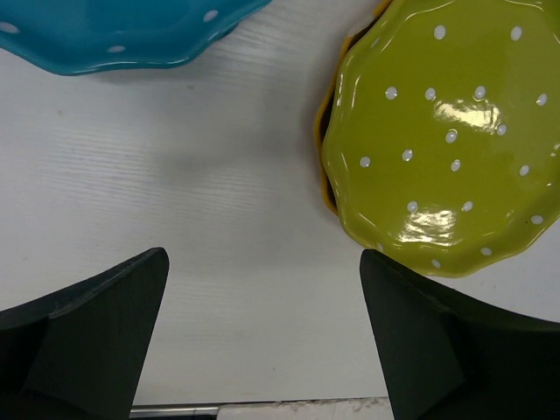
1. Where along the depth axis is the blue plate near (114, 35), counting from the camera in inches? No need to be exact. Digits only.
6
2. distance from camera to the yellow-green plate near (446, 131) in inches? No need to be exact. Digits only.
8
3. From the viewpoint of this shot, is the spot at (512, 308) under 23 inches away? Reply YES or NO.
YES.
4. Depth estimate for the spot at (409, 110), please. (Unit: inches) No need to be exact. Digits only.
8
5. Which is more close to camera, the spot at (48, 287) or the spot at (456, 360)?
spot at (456, 360)
